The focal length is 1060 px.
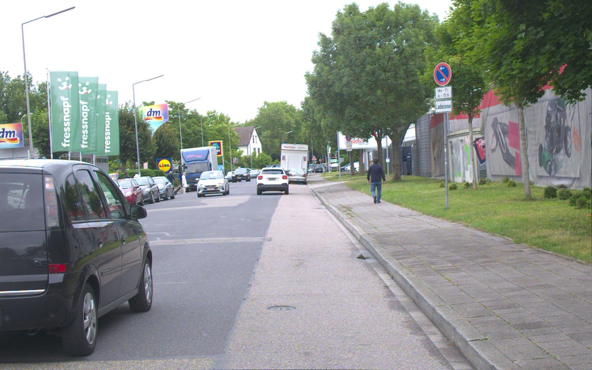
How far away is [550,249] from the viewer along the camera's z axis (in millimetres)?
15313

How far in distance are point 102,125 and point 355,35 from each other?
14.9 metres

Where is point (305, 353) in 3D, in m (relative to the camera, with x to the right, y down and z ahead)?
(0.09, 1.40, 8.62)

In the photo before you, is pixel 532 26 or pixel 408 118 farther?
pixel 408 118

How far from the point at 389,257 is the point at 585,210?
690 centimetres

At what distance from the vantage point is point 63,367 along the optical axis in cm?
791

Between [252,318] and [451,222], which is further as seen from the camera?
[451,222]

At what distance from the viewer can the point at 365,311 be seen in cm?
1115

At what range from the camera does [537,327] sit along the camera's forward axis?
888cm

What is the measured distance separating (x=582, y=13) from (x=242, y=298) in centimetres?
671

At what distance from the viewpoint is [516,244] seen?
1655 cm

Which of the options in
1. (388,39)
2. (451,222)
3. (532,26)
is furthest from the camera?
(388,39)

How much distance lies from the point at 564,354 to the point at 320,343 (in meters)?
2.30

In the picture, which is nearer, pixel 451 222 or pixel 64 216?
pixel 64 216

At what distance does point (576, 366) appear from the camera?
286 inches

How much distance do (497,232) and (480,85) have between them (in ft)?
61.8

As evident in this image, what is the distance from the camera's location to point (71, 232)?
795cm

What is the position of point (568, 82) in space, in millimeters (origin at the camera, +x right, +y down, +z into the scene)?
(4151, -1486, 16007)

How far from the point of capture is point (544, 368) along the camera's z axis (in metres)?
7.22

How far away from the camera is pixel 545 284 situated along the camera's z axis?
37.6ft

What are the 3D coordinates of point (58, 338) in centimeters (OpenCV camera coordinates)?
(-181, 120, 811)

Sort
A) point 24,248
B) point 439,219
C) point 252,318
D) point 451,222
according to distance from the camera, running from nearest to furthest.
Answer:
point 24,248, point 252,318, point 451,222, point 439,219

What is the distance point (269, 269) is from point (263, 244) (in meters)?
4.70
